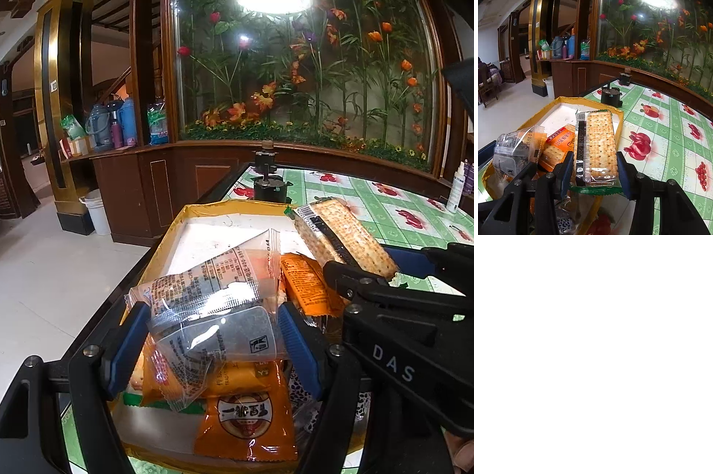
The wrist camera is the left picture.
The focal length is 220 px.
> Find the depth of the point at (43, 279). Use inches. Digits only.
48.7
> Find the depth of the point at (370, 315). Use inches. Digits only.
2.7
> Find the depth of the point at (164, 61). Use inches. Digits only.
40.8
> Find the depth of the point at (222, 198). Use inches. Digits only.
16.9
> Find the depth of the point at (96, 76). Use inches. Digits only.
54.0
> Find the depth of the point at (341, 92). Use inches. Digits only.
41.1
